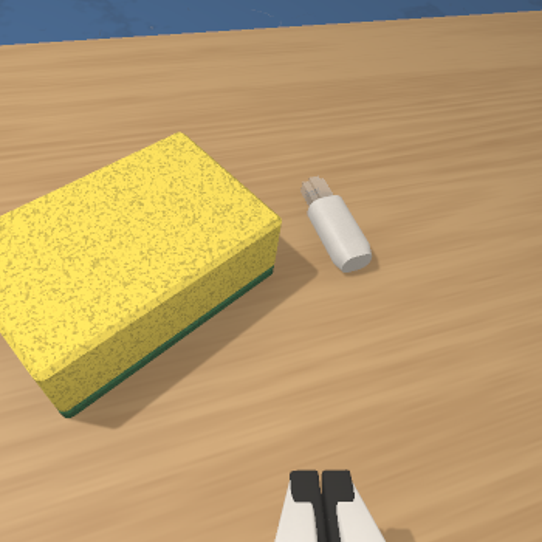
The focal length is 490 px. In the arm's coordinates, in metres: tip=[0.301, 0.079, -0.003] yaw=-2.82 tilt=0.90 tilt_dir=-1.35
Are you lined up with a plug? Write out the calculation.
Plug: pixel (336, 226)
Going straight down, the gripper lands at: (296, 522)
Gap right in the picture ≈ 0.020 m
Gap up in the picture ≈ 0.118 m
Picture right, in the arm's axes = (cos(yaw), sin(yaw)) = (cos(-2.82), sin(-2.82)) = (-0.949, -0.316)
Picture up, in the arm's axes = (-sin(yaw), cos(yaw)) = (0.316, -0.949)
Move = gap right × picture right + gap up × picture up = 0.020 × (-0.949, -0.316) + 0.118 × (0.316, -0.949) = (0.018, -0.118) m
Target = tip + move = (0.301, 0.079) + (0.018, -0.118) = (0.319, -0.039) m
Length of the move = √(0.018² + (-0.118)²) = 0.119 m
Lined up (within 0.02 m)? 0.119 ≥ 0.02, so no
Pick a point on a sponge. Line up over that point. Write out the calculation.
Sponge: pixel (116, 267)
Going straight down, the gripper lands at: (296, 522)
Gap right in the picture ≈ -0.065 m
Gap up in the picture ≈ 0.073 m
Picture right, in the arm's axes = (cos(yaw), sin(yaw)) = (cos(-2.82), sin(-2.82)) = (-0.949, -0.316)
Picture up, in the arm's axes = (-sin(yaw), cos(yaw)) = (0.316, -0.949)
Move = gap right × picture right + gap up × picture up = -0.065 × (-0.949, -0.316) + 0.073 × (0.316, -0.949) = (0.085, -0.049) m
Target = tip + move = (0.301, 0.079) + (0.085, -0.049) = (0.386, 0.030) m
Length of the move = √(0.085² + (-0.049)²) = 0.098 m
Lined up already (within 0.02 m)? 0.098 ≥ 0.02, so no
